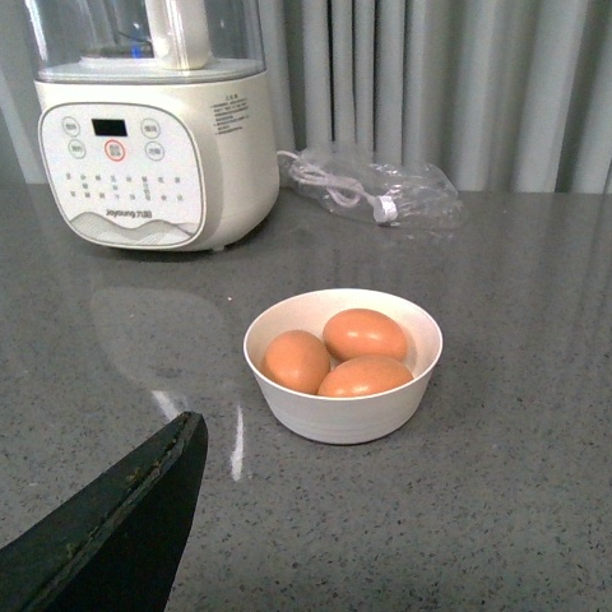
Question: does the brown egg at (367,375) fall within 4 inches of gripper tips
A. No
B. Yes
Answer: A.

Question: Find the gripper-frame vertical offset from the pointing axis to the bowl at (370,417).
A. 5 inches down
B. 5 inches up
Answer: A.

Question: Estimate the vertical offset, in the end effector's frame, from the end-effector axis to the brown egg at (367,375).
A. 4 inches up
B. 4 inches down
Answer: B.

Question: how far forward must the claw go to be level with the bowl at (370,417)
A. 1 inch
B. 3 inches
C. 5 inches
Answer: C.

